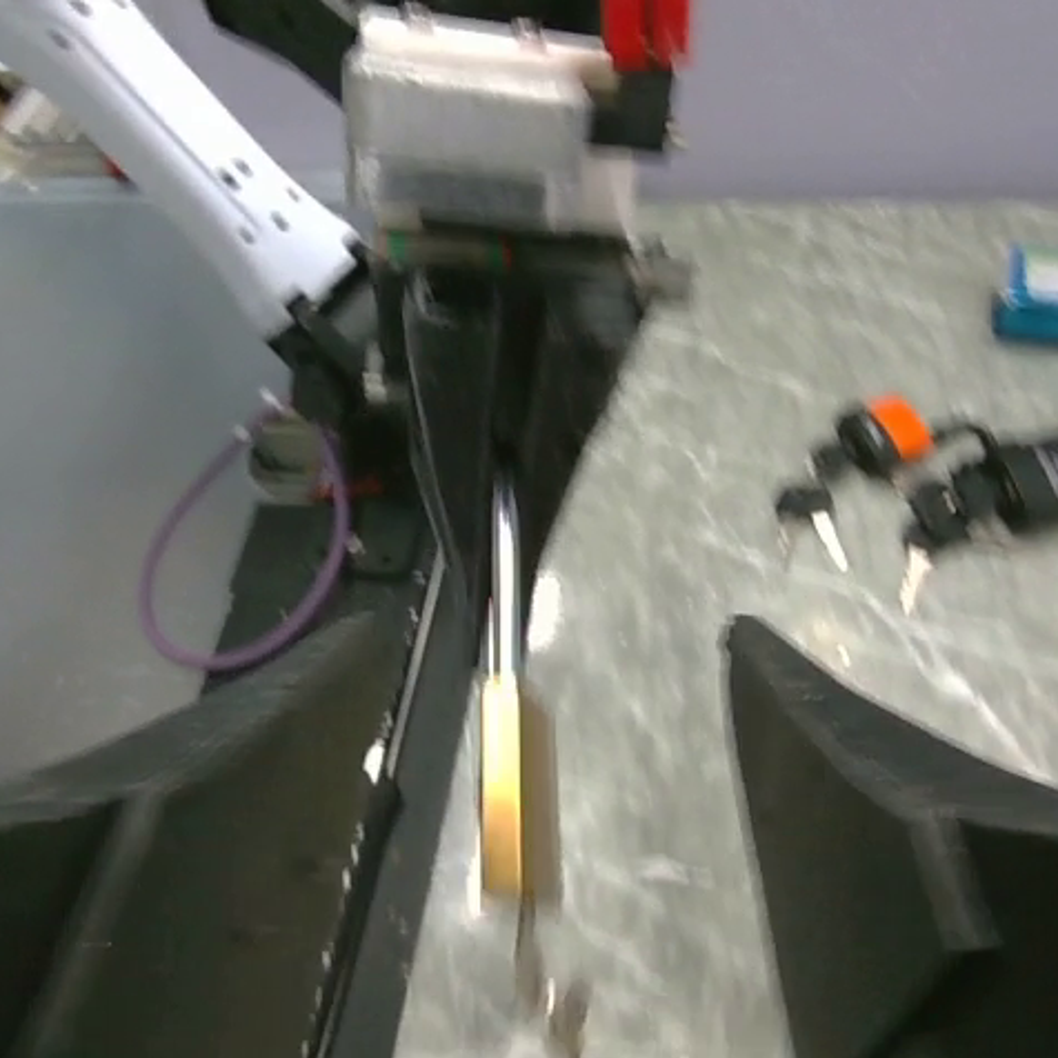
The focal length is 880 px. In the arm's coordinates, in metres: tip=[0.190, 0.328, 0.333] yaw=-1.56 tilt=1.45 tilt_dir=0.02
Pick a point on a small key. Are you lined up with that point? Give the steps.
Small key: pixel (799, 501)
Going straight down, the gripper lands at: (635, 932)
Gap right in the picture ≈ 0.106 m
Gap up in the picture ≈ 0.236 m
Picture right, in the arm's axes = (cos(yaw), sin(yaw)) = (cos(-1.56), sin(-1.56)) = (0.011, -1.000)
Picture up, in the arm's axes = (-sin(yaw), cos(yaw)) = (1.000, 0.011)
Move = gap right × picture right + gap up × picture up = 0.106 × (0.011, -1.000) + 0.236 × (1.000, 0.011) = (0.237, -0.103) m
New position = tip + move = (0.190, 0.328) + (0.237, -0.103) = (0.427, 0.225) m
Distance to move = √(0.237² + (-0.103)²) = 0.258 m
Lined up (within 0.02 m)? 0.258 ≥ 0.02, so no
